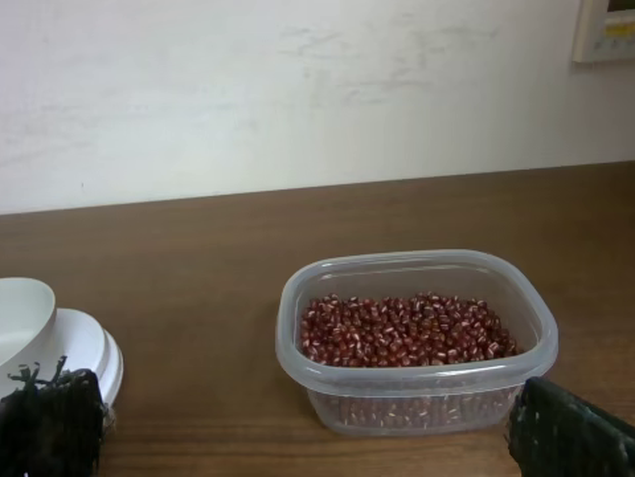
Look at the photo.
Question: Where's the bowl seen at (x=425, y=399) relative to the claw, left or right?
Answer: Right.

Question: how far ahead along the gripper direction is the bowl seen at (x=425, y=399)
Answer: 0.106 m.

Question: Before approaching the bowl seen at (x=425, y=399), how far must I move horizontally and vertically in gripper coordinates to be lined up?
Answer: 0.061 m to the right, 0.107 m down.

